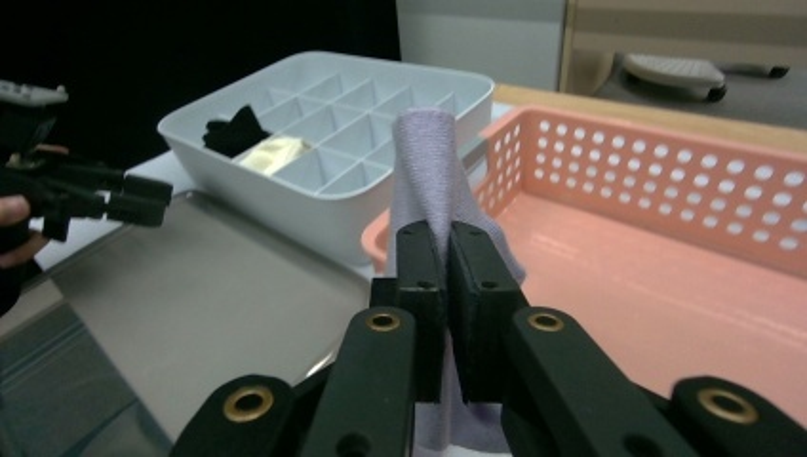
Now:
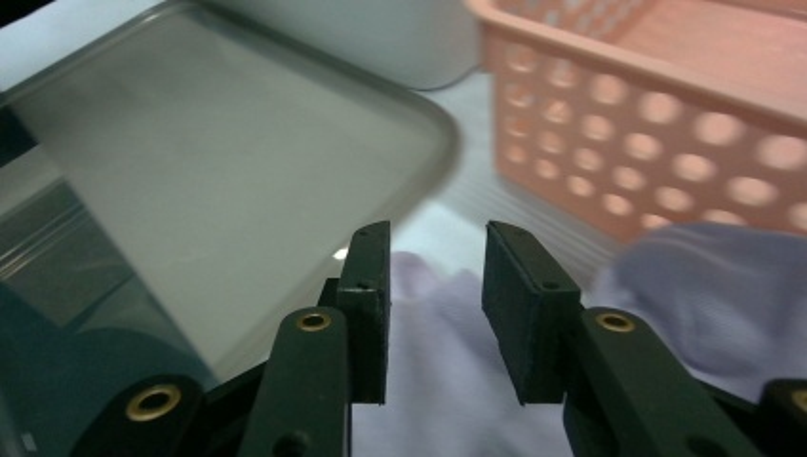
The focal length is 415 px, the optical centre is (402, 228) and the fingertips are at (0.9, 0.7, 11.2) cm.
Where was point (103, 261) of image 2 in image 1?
[102, 377]
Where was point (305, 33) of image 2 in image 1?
[275, 223]
